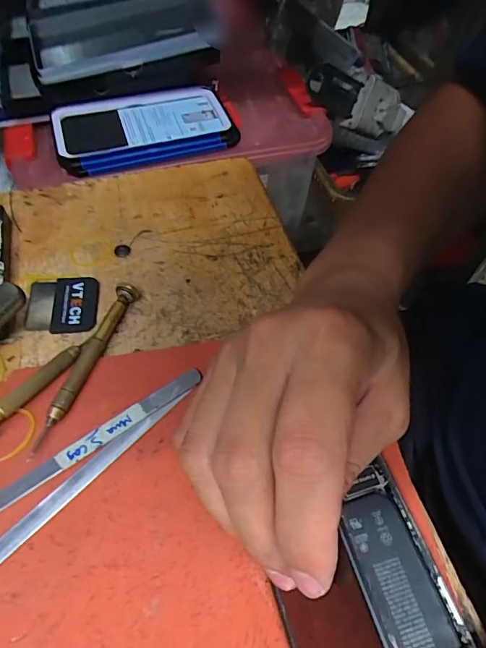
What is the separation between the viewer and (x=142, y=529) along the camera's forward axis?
19.2 centimetres

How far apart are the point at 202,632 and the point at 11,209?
0.29m

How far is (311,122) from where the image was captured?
1.438 feet

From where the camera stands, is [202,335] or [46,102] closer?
[202,335]

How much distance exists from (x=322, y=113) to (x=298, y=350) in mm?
377

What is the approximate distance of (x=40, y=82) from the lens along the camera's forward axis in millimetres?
370

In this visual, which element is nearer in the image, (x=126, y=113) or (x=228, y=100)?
(x=126, y=113)

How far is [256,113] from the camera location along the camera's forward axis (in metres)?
0.45

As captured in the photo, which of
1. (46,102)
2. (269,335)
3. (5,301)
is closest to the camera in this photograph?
(269,335)

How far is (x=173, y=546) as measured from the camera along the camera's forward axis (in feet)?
0.62

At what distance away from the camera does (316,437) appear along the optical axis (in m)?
0.12

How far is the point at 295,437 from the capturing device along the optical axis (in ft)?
0.41

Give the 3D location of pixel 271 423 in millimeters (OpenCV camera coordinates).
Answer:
(10, 33, 140)

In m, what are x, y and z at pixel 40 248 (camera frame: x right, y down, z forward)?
(-0.139, -0.052, 0.287)

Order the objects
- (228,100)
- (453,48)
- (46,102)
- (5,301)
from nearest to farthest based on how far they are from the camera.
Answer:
1. (5,301)
2. (46,102)
3. (228,100)
4. (453,48)

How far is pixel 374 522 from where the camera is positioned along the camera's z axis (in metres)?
0.19

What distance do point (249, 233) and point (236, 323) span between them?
0.08m

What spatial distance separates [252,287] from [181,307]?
0.160 feet

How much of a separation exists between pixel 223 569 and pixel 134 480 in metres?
0.06

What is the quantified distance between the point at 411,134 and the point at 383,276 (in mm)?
145

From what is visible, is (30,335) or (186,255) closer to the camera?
(30,335)

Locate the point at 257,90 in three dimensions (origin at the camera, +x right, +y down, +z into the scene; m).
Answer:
(0.017, -0.260, 0.466)

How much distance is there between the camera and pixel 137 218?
307mm
